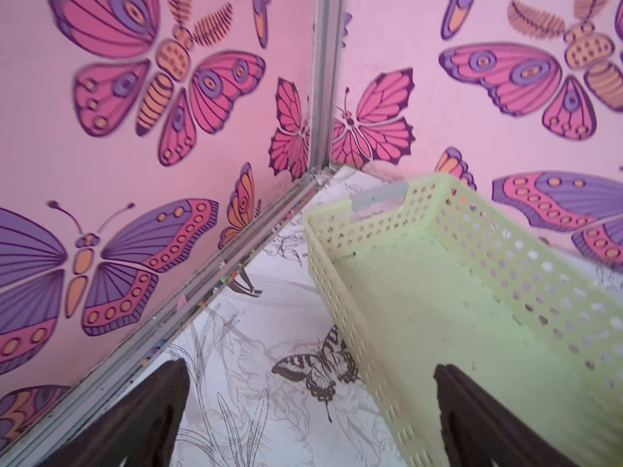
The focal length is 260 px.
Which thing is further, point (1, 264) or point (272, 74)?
point (272, 74)

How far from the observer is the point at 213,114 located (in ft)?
0.965

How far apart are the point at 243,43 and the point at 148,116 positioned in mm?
138

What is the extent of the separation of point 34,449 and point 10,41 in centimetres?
28.7

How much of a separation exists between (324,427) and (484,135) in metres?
0.406

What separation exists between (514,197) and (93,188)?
1.723 ft

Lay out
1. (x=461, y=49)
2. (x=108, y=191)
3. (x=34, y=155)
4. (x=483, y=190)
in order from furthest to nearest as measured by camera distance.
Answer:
(x=483, y=190) > (x=461, y=49) > (x=108, y=191) > (x=34, y=155)

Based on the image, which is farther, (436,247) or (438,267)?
(436,247)

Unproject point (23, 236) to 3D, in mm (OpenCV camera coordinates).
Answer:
(-213, 2, 192)

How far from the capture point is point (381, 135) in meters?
0.463

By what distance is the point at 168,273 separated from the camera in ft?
1.081

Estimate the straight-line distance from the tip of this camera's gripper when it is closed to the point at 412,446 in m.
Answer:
0.151

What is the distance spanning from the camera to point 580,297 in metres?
0.241

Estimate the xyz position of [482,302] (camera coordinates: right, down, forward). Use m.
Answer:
(0.203, 0.077, 0.312)

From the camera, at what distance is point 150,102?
0.232m

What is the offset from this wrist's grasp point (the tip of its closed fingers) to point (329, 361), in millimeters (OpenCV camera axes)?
(17, 69, 164)

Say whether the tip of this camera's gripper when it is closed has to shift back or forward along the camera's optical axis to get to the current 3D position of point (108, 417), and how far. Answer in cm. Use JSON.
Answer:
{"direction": "back", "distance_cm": 3.0}

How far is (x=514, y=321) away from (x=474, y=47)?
12.62 inches

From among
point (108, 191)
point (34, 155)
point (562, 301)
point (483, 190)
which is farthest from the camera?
point (483, 190)

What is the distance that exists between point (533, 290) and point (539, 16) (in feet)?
0.939

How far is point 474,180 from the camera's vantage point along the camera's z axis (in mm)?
418

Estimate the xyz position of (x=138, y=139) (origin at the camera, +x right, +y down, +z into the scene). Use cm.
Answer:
(-15.7, -8.0, 23.6)

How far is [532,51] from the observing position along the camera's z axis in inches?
12.13

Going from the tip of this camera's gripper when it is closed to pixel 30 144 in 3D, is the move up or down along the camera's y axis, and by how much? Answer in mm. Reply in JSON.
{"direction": "up", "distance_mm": 106}

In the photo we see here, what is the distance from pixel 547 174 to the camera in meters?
0.363

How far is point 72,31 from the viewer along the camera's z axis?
0.172 meters
